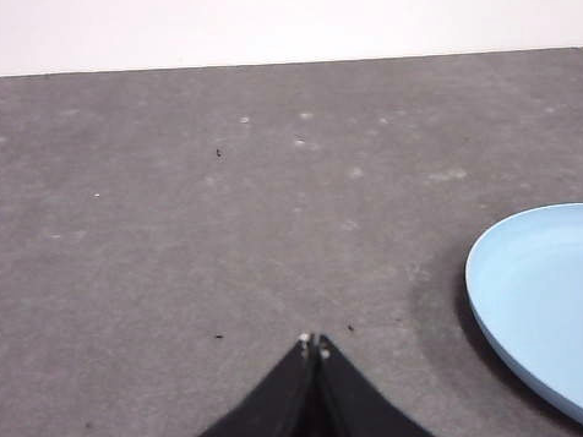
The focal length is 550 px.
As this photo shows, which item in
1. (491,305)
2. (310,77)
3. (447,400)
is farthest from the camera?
(310,77)

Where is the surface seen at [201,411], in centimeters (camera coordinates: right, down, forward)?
(-4.3, 9.2, 26.4)

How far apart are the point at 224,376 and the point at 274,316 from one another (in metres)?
0.052

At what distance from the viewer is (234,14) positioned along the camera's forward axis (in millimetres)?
731

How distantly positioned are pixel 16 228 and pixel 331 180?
0.242m

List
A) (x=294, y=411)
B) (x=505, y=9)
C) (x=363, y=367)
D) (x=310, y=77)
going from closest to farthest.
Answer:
(x=294, y=411) < (x=363, y=367) < (x=310, y=77) < (x=505, y=9)

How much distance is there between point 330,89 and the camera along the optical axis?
67.3cm

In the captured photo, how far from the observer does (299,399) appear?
0.321 feet

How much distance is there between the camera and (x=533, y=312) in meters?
0.312

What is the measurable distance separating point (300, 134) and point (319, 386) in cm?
46.9

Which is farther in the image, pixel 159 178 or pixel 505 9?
pixel 505 9

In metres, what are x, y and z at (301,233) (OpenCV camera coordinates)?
(0.008, 0.011, 0.399)

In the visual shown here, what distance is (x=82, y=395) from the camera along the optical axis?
275 mm

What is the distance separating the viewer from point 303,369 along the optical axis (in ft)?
0.356

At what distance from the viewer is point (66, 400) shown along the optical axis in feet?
0.895

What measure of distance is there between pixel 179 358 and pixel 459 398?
145mm

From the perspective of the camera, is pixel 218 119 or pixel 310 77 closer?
pixel 218 119

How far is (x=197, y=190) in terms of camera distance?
459 millimetres

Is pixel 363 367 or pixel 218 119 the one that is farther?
pixel 218 119

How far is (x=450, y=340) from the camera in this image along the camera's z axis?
0.984 ft

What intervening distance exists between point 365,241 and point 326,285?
0.058 meters

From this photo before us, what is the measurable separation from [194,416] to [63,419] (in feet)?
0.201

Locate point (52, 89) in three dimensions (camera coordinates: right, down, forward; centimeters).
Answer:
(-28.5, -15.3, 68.7)
